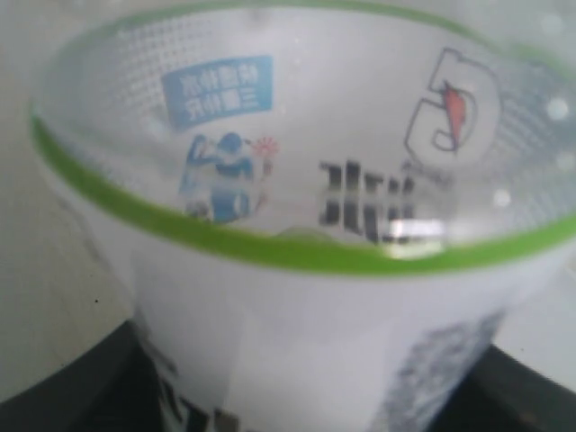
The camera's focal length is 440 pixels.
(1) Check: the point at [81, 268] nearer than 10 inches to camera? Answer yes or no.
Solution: Yes
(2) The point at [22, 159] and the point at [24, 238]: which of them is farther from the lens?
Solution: The point at [22, 159]
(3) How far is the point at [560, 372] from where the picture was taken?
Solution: Roughly 9.1 inches
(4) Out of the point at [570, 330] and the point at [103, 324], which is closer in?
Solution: The point at [103, 324]
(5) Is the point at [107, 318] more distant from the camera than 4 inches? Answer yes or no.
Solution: Yes
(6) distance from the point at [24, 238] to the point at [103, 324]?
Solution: Roughly 2.3 inches
